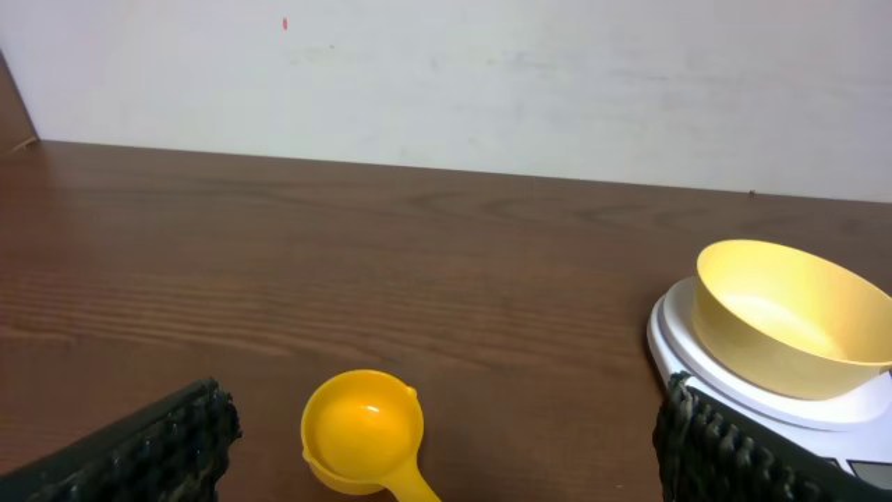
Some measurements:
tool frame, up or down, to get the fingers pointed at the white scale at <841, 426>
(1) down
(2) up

1

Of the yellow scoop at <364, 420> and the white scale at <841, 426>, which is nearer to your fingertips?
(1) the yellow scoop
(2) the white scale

1

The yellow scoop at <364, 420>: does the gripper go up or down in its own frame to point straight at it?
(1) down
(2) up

1

